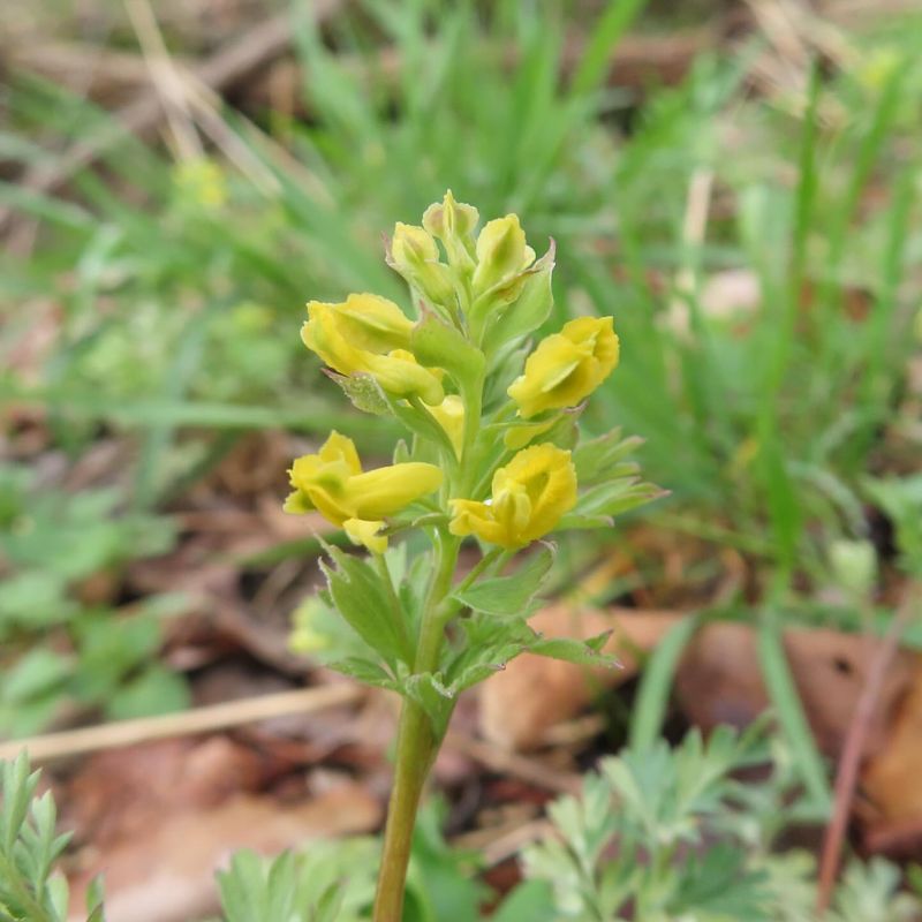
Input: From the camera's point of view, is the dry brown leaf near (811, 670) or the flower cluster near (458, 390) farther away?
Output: The dry brown leaf sits farther back.
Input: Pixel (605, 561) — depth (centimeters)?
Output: 30.7 centimeters or so.
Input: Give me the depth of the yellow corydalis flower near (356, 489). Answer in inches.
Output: About 5.8 inches from the camera.
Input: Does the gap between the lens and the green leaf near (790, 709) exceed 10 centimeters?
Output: yes
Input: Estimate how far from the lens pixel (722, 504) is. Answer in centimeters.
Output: 29.6 centimeters, roughly.
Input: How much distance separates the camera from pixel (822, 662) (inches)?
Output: Around 10.2 inches.
